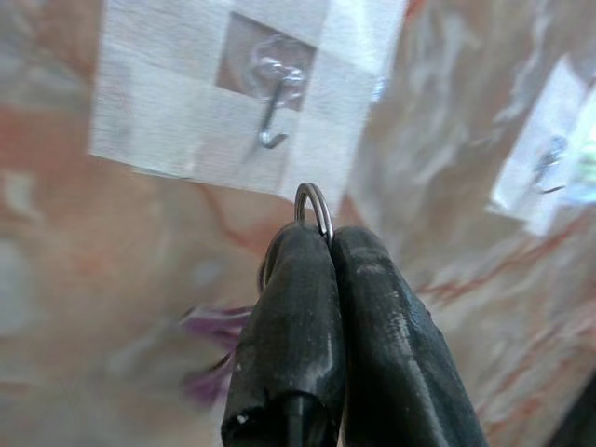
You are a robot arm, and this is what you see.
Estimate how far from the lens the spot at <331, 97> is.
(a) 138 millimeters (b) 97 millimeters
Answer:
a
Which object, the spot at <134, 426> or the small metal hook near <267, 137>, has more distance to the camera?
(a) the spot at <134, 426> (b) the small metal hook near <267, 137>
Answer:
a
Could you check which is nearer to the camera, the spot at <401, 256> or the spot at <447, 18>?
(a) the spot at <447, 18> (b) the spot at <401, 256>
Answer:
a
Estimate the distance that separates the small metal hook near <267, 137> and the spot at <331, 97>.
(a) 28 millimeters (b) 61 millimeters
Answer:
a
Distance from camera: which is greater, the spot at <370, 131> or the spot at <167, 195>?
(a) the spot at <167, 195> (b) the spot at <370, 131>
Answer:
b
